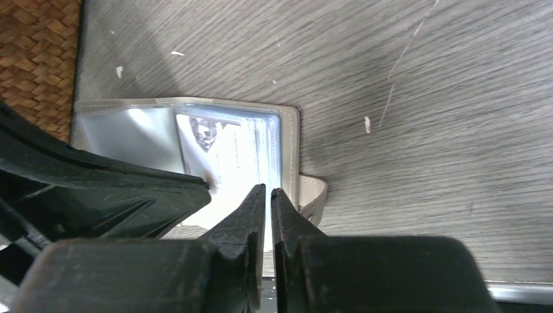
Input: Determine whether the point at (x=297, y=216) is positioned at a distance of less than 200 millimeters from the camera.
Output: Yes.
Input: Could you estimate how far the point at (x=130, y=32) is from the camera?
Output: 190 millimeters.
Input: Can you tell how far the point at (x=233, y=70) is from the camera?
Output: 163 millimeters.
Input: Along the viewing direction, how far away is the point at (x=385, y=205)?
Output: 152 millimeters.
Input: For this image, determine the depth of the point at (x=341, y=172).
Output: 156 millimeters.
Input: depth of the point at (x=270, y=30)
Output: 143 millimeters.
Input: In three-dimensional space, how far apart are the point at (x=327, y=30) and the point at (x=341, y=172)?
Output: 73 millimeters.
